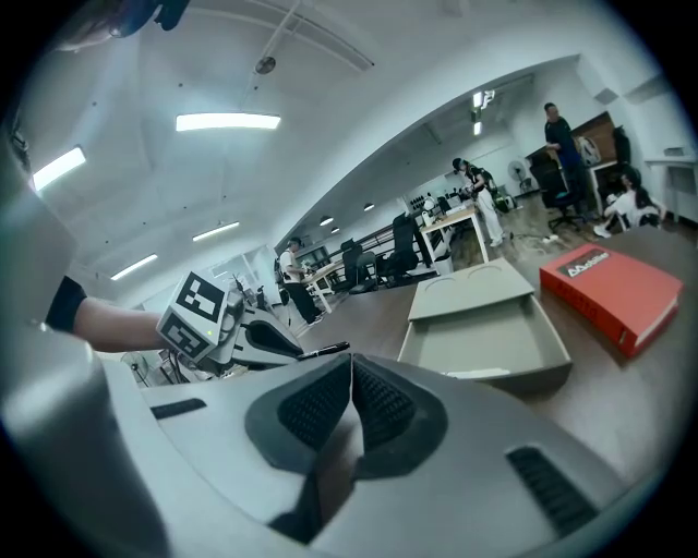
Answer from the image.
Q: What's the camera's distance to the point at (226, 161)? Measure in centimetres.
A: 233.5 centimetres.
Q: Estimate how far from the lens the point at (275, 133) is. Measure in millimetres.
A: 2288 millimetres.
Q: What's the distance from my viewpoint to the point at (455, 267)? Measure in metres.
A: 2.227 metres.
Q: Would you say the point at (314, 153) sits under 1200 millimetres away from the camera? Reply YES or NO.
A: NO.
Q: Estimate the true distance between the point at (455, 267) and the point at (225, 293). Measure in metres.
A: 2.682 metres.
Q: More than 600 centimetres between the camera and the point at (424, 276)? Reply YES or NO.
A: NO.
